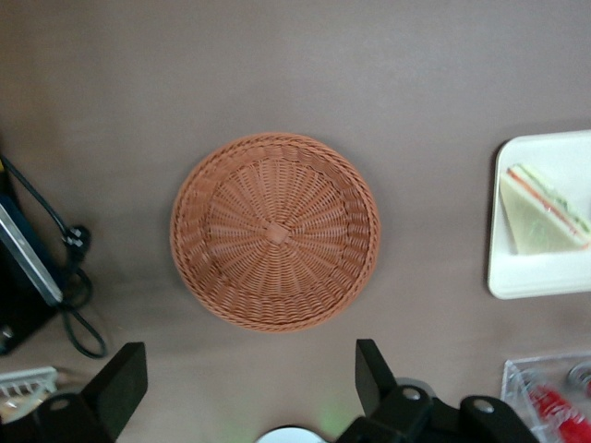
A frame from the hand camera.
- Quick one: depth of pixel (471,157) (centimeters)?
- 54.2 cm.
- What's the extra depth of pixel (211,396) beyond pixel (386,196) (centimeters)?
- 8.6 cm.
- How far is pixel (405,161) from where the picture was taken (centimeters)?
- 53.8 cm.
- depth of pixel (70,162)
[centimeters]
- 51.5 cm.
